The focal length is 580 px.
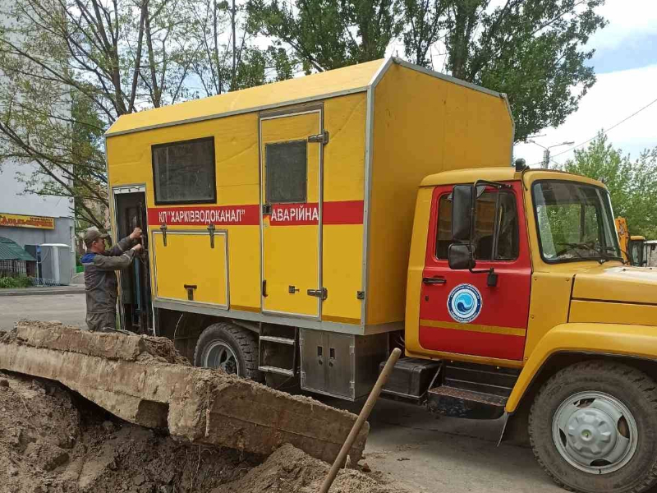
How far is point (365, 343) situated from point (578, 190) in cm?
237

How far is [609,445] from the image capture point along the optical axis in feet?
13.4

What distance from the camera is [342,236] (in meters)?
5.36

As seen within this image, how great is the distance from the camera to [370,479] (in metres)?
3.40

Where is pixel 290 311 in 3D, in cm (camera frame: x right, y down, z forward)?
(-39, 66, 587)

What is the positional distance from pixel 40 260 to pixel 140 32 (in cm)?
2193

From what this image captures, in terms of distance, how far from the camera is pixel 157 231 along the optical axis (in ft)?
23.9

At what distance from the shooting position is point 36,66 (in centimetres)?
1223

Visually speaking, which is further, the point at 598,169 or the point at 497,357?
the point at 598,169

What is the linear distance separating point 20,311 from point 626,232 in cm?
1641

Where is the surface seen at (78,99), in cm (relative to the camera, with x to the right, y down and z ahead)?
(-528, -311, 1216)

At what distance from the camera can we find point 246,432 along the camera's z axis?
366 cm

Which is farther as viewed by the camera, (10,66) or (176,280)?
(10,66)

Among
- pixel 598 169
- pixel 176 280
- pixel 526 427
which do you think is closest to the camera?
pixel 526 427

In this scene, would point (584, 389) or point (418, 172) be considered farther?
point (418, 172)

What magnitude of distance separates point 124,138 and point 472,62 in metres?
8.14

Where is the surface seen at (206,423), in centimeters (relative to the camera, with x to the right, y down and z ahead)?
(-73, 106, 346)

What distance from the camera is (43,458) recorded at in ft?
13.0

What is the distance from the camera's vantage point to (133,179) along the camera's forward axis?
7.52 metres

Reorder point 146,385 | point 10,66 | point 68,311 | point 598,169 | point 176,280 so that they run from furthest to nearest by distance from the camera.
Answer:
1. point 598,169
2. point 68,311
3. point 10,66
4. point 176,280
5. point 146,385

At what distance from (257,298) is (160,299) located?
1.79 m

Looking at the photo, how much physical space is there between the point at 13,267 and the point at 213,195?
26.4m

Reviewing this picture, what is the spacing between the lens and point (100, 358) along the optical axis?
4340mm
